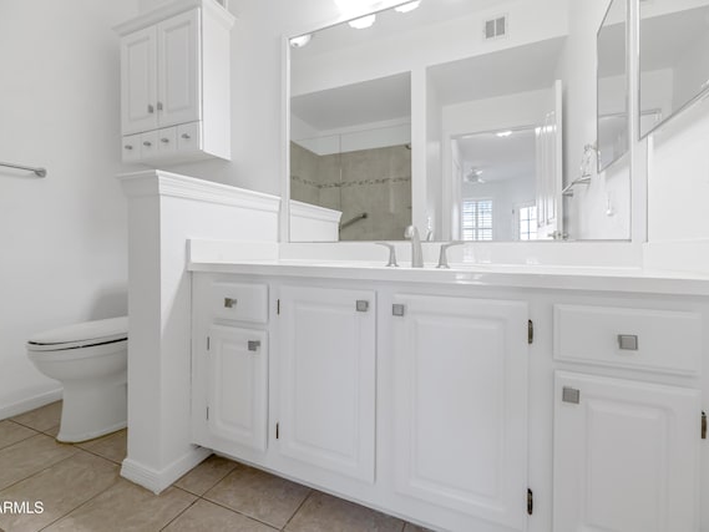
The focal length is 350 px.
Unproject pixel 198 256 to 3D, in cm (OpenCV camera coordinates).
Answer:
(-64, -4, 141)

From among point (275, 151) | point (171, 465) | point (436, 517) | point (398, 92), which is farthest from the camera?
point (275, 151)

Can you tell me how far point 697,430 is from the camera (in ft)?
2.43

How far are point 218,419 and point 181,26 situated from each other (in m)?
1.98

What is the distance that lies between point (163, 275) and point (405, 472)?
106 centimetres

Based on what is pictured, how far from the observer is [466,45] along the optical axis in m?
1.46

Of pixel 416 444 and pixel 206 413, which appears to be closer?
pixel 416 444

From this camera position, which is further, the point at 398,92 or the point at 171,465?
the point at 398,92

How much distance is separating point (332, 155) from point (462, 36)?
2.50 ft

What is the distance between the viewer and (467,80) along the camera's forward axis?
144 cm

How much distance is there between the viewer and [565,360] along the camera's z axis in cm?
85

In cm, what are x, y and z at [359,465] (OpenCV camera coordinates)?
(1, 62, 107)

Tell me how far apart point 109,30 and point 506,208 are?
2689mm

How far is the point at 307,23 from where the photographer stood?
182 centimetres

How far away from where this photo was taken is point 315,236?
72.5 inches

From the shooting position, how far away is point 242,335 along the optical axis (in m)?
1.26

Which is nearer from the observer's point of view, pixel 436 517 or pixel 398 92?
pixel 436 517

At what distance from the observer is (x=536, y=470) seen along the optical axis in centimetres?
87

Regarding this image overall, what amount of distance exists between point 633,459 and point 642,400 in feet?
0.45

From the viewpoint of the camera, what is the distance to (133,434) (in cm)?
132

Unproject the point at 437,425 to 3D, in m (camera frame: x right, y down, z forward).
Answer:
(0.23, 0.45, 0.97)

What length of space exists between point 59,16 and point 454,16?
2221 millimetres

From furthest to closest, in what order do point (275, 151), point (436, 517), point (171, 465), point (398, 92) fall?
point (275, 151) > point (398, 92) > point (171, 465) > point (436, 517)
